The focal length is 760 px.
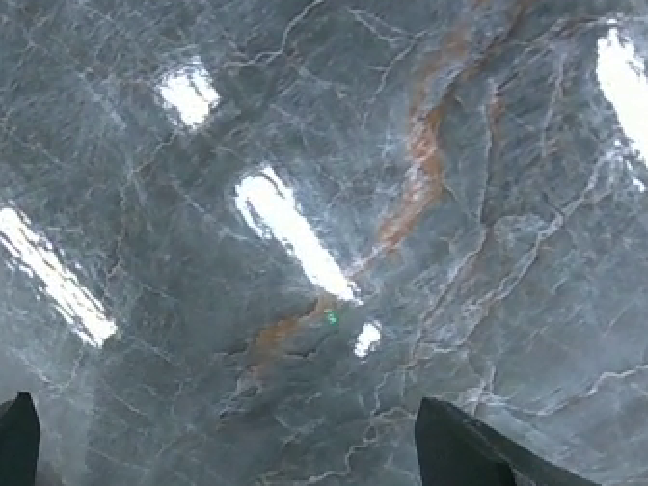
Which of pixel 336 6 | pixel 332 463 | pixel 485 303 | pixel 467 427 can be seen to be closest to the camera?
pixel 467 427

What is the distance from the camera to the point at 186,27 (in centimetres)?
15.8

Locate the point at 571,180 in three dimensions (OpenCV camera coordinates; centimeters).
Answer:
(5.0, -1.2, 16.2)

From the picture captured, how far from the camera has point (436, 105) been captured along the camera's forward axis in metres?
0.158

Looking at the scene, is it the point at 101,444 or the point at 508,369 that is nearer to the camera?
the point at 508,369

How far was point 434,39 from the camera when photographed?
0.500 ft

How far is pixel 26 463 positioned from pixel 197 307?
6.8cm

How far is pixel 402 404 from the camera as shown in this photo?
7.77 inches

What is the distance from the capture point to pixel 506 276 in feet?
0.575

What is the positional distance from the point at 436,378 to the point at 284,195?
0.061m

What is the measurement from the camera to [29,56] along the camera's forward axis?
165 millimetres

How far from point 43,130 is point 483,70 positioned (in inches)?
3.87

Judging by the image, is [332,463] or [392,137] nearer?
[392,137]

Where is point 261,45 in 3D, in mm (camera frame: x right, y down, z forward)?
(-13, -40, 157)

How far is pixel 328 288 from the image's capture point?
0.184 m

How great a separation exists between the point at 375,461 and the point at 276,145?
0.095 meters

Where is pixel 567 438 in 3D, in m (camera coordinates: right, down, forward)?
(0.061, 0.050, 0.195)

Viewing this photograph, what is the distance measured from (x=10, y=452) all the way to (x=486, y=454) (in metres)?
0.079

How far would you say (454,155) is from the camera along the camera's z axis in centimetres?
16.3

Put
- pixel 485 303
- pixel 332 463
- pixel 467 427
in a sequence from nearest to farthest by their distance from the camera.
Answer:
pixel 467 427 → pixel 485 303 → pixel 332 463

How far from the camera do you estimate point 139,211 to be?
18.0 centimetres

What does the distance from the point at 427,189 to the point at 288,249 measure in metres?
0.035

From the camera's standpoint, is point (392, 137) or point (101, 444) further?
point (101, 444)
